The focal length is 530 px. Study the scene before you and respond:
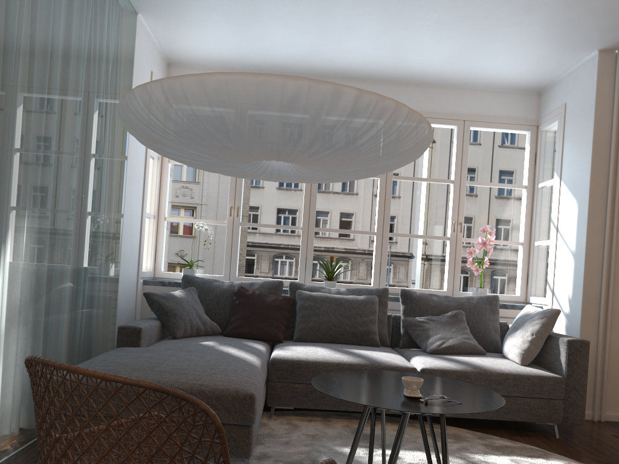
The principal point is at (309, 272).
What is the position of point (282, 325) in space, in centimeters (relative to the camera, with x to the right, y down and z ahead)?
(-20, 40, 406)

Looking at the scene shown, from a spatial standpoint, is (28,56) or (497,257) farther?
(497,257)

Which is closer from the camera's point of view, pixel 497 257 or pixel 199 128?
pixel 199 128

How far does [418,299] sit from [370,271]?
2136 inches

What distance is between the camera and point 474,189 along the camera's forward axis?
2084 inches

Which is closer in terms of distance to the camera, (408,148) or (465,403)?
(465,403)

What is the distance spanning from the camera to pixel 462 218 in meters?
4.96

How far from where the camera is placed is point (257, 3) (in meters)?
3.67

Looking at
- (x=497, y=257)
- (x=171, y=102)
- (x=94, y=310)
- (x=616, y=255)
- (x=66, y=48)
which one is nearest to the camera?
(x=171, y=102)

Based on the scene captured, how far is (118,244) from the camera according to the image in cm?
387

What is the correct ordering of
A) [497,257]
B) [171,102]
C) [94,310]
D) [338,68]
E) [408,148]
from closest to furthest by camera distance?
1. [171,102]
2. [408,148]
3. [94,310]
4. [338,68]
5. [497,257]

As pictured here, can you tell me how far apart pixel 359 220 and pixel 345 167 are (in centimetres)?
5703

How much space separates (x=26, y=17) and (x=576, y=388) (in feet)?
12.1

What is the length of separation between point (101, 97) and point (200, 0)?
101cm

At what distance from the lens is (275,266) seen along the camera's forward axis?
61121mm

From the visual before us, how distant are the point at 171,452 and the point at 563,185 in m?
4.25

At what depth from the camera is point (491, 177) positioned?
172 ft

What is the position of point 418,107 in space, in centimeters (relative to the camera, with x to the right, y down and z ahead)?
(101, -152, 495)

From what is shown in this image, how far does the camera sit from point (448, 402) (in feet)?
7.16

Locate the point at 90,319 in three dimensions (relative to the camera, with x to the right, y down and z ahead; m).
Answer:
(-1.40, 0.31, 3.43)

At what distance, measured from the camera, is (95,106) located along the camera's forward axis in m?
3.27

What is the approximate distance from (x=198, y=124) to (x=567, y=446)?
114 inches

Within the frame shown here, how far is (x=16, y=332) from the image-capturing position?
2508 millimetres
